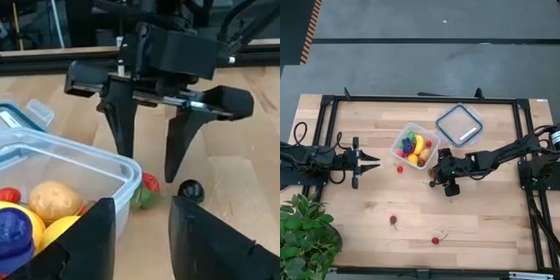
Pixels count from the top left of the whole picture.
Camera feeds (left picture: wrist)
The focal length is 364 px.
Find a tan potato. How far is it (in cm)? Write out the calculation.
Position in the image: (54, 199)
Opposite edges: (40, 217), (69, 186)
Size in pixels = sqrt((69 - 40)^2 + (217 - 186)^2) = 42 px
True size: about 3.8 cm
Distance from the camera = focal length * true size / size in pixels = 364 * 3.8 / 42 = 32.9 cm
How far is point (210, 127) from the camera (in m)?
0.48
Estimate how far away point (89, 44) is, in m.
1.01
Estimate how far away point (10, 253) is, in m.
0.25
